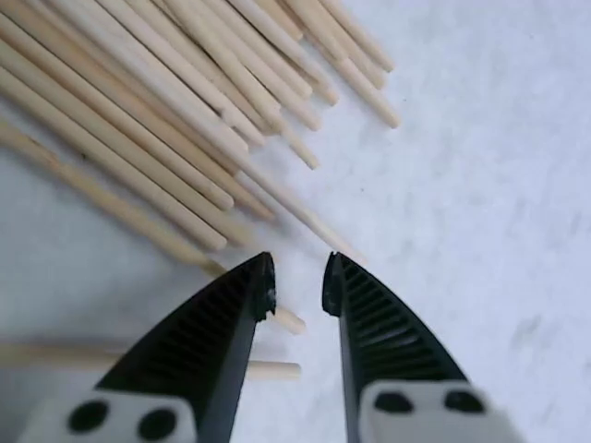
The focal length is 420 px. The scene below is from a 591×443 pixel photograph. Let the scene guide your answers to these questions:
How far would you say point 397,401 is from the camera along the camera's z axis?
7.6 cm

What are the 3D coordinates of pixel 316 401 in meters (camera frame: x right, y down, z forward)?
(0.004, 0.069, 0.161)

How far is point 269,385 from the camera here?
15.5cm

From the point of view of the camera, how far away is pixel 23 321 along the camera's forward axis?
126 millimetres

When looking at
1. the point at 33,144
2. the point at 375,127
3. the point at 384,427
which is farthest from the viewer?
the point at 375,127

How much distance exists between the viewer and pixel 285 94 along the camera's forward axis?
147 mm

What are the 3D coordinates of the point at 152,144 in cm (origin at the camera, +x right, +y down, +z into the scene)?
(-4.9, -2.5, 13.3)

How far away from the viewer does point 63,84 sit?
12.4 cm

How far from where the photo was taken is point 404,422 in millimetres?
71

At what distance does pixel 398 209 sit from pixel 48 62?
130 mm

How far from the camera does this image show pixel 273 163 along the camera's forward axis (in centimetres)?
15.2

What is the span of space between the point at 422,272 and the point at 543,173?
80 millimetres

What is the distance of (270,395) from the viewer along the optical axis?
15.5cm

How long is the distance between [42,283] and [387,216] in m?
0.122

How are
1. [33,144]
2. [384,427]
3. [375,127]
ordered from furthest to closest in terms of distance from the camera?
[375,127] > [33,144] > [384,427]

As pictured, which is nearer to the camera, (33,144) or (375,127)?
(33,144)

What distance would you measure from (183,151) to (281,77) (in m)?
0.044

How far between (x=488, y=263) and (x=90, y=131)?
166mm

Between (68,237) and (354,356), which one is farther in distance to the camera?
(68,237)

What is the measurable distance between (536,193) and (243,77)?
144 millimetres

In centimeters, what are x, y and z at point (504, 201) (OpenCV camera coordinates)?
(9.0, -0.9, 18.9)

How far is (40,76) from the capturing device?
0.121m

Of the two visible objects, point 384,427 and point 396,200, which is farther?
point 396,200
